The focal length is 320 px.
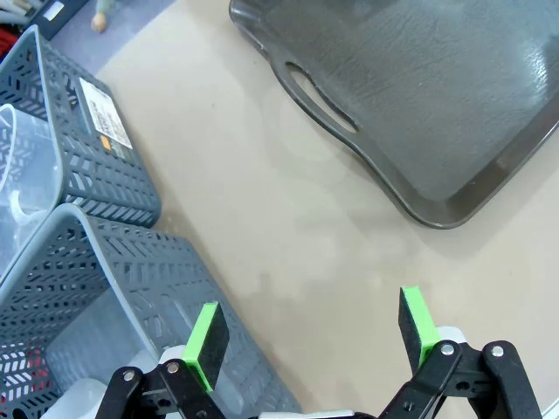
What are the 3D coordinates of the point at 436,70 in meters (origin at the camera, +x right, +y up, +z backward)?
(0.132, 0.124, -0.232)

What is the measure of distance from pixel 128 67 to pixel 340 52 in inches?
9.42

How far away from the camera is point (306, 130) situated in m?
0.257

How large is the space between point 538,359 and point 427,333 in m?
0.212

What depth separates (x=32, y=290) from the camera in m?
0.188

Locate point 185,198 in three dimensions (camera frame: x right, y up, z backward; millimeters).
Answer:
(-87, 14, -278)

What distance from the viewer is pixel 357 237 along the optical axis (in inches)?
9.46

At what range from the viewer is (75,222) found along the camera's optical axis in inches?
6.43

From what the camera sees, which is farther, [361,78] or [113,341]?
[113,341]

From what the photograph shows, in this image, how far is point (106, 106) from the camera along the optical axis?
0.913ft

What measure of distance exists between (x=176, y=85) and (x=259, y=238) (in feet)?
0.583

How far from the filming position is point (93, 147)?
209mm

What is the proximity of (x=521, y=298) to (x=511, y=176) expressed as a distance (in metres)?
0.102

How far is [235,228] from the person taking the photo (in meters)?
0.264

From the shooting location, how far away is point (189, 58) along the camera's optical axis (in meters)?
0.292

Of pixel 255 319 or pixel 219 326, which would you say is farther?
pixel 255 319

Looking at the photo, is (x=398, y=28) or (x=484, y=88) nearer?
(x=484, y=88)

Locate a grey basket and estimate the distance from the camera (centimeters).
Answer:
(88, 157), 19.4 centimeters

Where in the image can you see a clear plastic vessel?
[22, 187]
